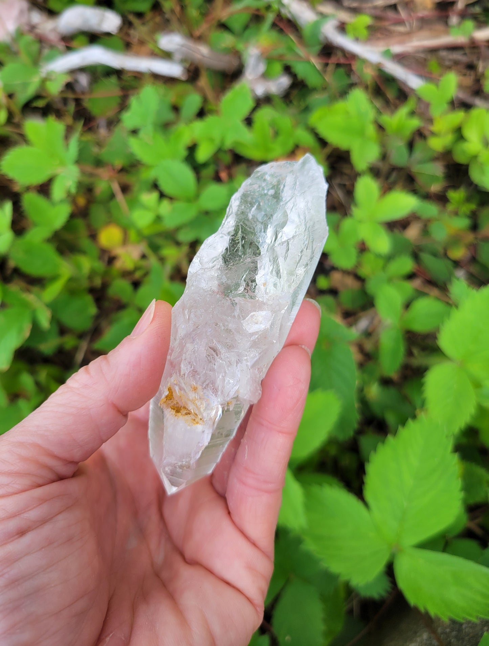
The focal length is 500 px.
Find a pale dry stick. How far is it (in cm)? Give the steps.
Pixel: (114, 63)
Edges: (43, 65), (185, 69)
Apparent size = √((185 − 43)² + (69 − 65)²) = 142 px
True size ≈ 8.0 cm
Distance from the camera = focal length × true size ÷ apparent size = 500 × 8.0 ÷ 142 = 28.2 cm
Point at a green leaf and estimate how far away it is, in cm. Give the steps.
Pixel: (413, 483)
Edges: (403, 545), (423, 417)
Apparent size = √((423 − 403)² + (545 − 417)²) = 130 px
True size ≈ 4.3 cm
Distance from the camera = focal length × true size ÷ apparent size = 500 × 4.3 ÷ 130 = 16.5 cm
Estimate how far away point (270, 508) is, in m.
0.18
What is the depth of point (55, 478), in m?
0.15
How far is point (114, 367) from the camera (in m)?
0.15
